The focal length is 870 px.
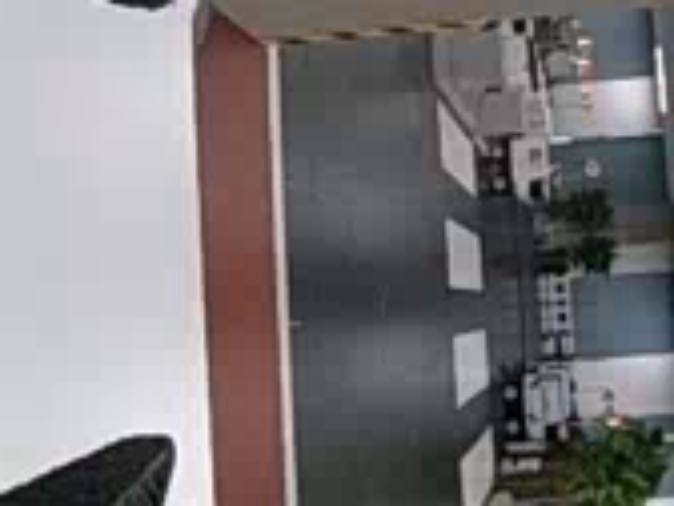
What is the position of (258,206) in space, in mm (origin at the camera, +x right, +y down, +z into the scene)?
(-259, -166, 3190)

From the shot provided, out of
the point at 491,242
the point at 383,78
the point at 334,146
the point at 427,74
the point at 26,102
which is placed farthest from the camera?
the point at 491,242

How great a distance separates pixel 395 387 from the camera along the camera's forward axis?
494.9 cm

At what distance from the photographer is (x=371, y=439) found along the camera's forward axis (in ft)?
14.422

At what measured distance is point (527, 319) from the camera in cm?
974.0

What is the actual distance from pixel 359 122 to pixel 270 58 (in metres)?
1.374

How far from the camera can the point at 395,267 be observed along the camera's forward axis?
203.63 inches

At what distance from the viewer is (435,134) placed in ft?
22.441

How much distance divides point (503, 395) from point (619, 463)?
152.9cm

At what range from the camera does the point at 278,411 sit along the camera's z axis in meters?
3.216

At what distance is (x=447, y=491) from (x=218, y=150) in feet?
12.957

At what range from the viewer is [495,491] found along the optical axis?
8.157 m

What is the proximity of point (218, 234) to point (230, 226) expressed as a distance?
0.103m

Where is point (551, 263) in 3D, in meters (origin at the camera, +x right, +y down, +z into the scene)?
(2.460, 0.119, 9.761)

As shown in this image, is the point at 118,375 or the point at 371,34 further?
the point at 371,34

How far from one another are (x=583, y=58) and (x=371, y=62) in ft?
16.526

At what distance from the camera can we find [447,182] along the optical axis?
7197mm

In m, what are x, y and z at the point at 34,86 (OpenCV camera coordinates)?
(-0.164, -0.094, 0.523)

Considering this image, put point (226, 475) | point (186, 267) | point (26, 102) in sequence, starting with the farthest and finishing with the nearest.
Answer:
1. point (226, 475)
2. point (186, 267)
3. point (26, 102)

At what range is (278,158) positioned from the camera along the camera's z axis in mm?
3377

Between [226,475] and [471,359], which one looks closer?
[226,475]

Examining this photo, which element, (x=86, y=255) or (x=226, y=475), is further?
(x=226, y=475)

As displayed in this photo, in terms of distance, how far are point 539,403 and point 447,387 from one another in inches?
134.63
